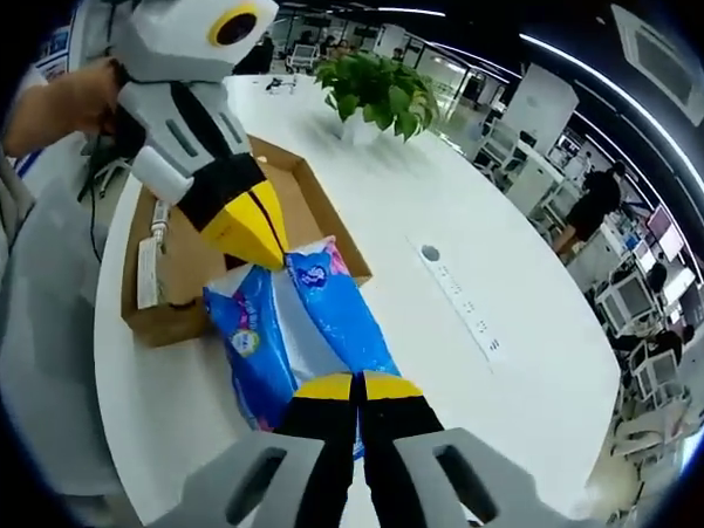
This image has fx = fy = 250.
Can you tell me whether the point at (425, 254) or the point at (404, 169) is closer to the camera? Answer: The point at (425, 254).
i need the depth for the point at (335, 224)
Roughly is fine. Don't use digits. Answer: Fifteen inches.
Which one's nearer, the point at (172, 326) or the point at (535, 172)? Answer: The point at (172, 326).
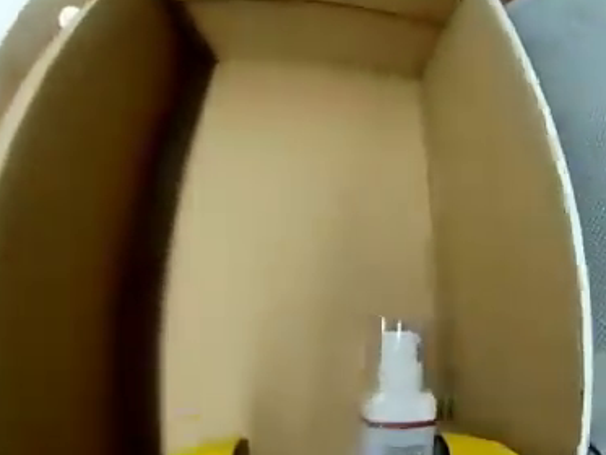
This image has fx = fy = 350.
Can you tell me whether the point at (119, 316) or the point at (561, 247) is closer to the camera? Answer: The point at (561, 247).
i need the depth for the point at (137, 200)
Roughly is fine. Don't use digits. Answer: Six inches.
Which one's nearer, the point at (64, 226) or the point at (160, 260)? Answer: The point at (64, 226).
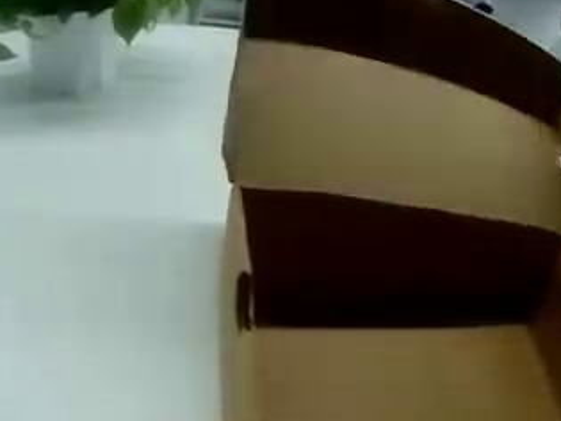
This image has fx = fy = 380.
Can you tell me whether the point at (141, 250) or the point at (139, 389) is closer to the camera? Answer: The point at (139, 389).
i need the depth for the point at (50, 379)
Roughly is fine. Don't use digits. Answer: Seven inches.
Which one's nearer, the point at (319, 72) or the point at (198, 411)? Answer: The point at (198, 411).
